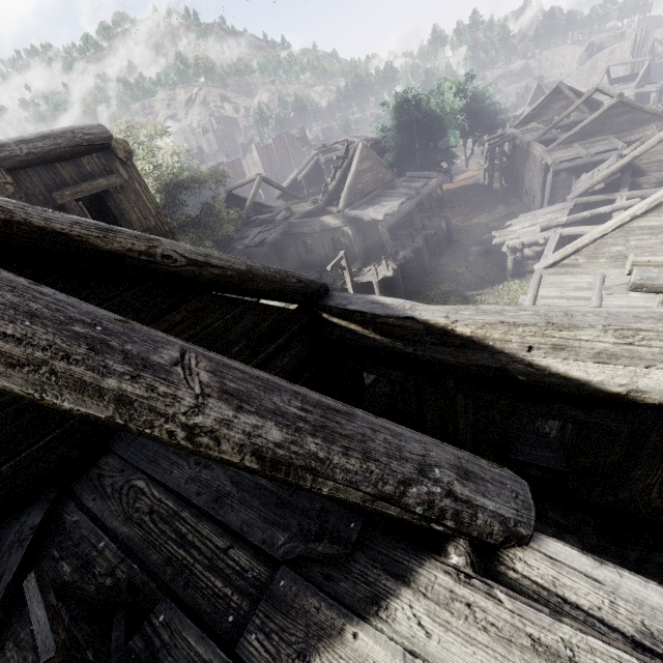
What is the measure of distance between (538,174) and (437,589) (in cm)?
3523

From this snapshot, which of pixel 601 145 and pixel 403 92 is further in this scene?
pixel 403 92

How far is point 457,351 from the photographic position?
3.97 meters

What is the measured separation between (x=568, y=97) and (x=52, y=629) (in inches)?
1977

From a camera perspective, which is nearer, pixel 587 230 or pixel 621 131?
pixel 587 230

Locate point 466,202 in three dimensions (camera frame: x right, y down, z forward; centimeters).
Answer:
(1541, -1470, 3778)

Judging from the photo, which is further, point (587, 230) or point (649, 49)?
point (649, 49)

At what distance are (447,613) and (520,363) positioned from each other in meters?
2.75

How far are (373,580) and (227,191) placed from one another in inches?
1260

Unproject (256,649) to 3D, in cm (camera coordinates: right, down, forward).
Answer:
(-33, 140, 147)

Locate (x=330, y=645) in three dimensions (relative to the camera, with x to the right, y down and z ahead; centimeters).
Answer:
(0, 134, 142)

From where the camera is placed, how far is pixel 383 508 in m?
1.54

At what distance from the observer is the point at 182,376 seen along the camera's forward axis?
4.29 ft

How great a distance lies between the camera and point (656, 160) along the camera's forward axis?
20625 millimetres

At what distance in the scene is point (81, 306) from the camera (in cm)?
131

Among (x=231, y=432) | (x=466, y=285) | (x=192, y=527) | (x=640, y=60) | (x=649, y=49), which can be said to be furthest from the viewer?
(x=649, y=49)

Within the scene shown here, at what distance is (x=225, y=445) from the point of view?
1347mm

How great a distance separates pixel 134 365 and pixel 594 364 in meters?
3.76

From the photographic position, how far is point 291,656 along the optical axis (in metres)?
1.41

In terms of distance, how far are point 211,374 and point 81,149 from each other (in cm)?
760

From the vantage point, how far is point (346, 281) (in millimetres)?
16875

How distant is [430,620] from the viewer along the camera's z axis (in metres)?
1.43

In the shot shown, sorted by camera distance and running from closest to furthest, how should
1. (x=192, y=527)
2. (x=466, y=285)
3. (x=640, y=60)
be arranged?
(x=192, y=527), (x=466, y=285), (x=640, y=60)
